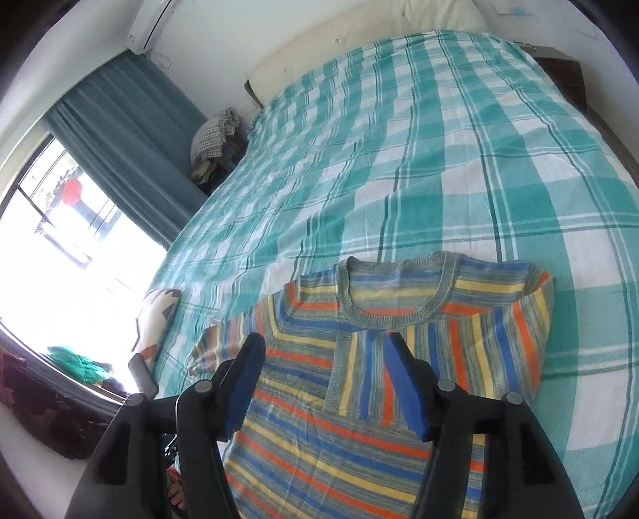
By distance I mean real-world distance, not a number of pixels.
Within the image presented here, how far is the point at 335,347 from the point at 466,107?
679 mm

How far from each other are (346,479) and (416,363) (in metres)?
0.23

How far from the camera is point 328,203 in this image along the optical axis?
1.728ft

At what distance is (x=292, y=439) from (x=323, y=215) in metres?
0.40

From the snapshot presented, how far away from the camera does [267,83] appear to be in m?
1.36

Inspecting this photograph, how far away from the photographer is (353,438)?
0.23m

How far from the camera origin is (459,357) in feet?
0.71

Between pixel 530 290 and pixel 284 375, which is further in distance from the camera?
pixel 284 375

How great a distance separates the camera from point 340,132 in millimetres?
812

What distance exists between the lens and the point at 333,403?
0.895 feet

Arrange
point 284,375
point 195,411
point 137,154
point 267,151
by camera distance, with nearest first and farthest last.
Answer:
point 195,411 < point 284,375 < point 267,151 < point 137,154

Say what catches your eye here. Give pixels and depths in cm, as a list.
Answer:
- teal plaid bedspread (399, 159): 48.1 cm
- small striped knit sweater (359, 435): 23.1 cm

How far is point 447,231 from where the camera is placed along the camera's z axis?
303 millimetres

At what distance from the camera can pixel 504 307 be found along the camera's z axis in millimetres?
208

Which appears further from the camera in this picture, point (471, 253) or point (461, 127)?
point (461, 127)

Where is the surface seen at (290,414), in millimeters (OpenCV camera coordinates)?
(-44, 190, 295)

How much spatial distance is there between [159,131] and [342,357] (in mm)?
2598

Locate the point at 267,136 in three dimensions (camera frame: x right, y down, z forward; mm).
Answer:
(-366, -915, 1425)
